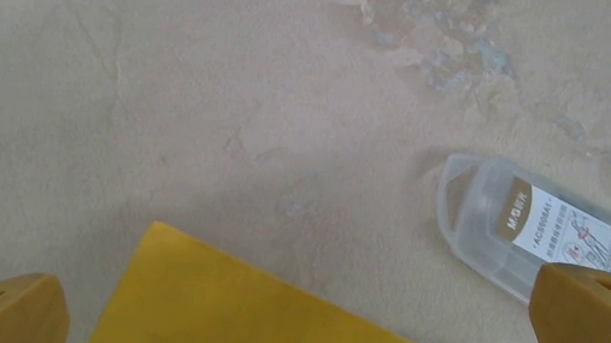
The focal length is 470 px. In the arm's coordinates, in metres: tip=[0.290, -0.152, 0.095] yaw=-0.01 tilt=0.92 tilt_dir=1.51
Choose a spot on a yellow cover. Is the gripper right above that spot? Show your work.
Yellow cover: at (199, 330)
Where the gripper would land: (279, 309)
Error right in the picture ≈ -0.023 m
Error up in the picture ≈ -0.006 m
Picture right, in the arm's axes = (cos(yaw), sin(yaw)) = (cos(-0.01), sin(-0.01)) = (1.000, -0.010)
Picture up, in the arm's axes = (-sin(yaw), cos(yaw)) = (0.010, 1.000)
Move = error right · picture right + error up · picture up = -0.023 · (1.000, -0.010) + (-0.006) · (0.010, 1.000) = (-0.023, -0.006) m
Target = tip + move = (0.290, -0.152) + (-0.023, -0.006) = (0.267, -0.158) m
Distance to move = √((-0.023)² + (-0.006)²) = 0.024 m
Lined up (within 0.02 m)? 0.024 ≥ 0.02, so no
